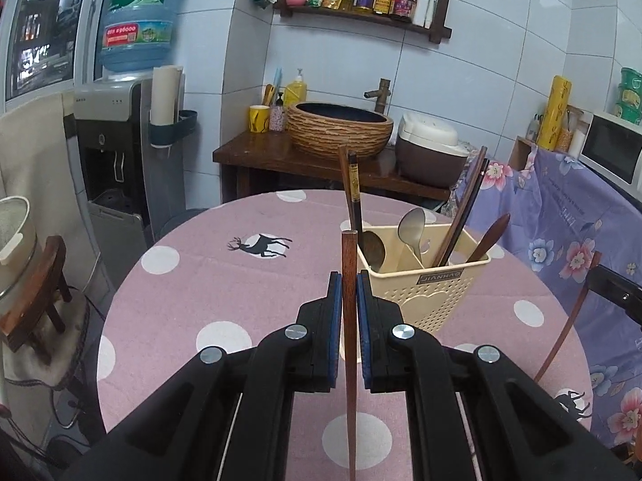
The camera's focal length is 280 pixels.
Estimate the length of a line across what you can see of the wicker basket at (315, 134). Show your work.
True size ≈ 33.9 cm
Opposite edges: (287, 126), (388, 138)
Apparent size = √((388 - 287)² + (138 - 126)²) = 102 px
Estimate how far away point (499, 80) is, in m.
1.06
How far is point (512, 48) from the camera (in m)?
0.98
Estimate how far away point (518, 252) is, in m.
0.79
